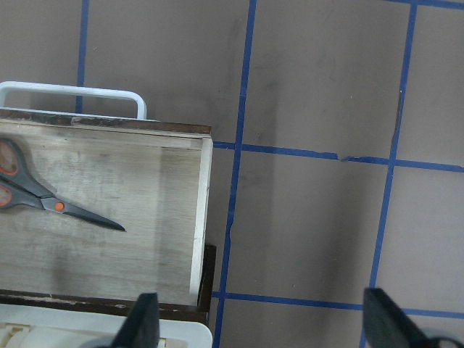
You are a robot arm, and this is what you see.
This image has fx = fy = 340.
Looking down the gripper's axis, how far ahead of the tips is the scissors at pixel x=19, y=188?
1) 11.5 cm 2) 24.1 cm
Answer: 2
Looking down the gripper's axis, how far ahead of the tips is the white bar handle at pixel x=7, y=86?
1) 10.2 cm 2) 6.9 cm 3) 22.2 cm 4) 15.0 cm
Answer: 3
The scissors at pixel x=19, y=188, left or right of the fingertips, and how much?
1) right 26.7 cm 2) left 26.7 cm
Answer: 2
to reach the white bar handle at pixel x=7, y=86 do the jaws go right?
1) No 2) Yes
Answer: 1
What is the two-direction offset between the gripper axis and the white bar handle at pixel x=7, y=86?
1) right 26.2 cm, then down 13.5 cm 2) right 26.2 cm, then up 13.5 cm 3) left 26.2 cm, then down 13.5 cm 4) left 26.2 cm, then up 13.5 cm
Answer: 4
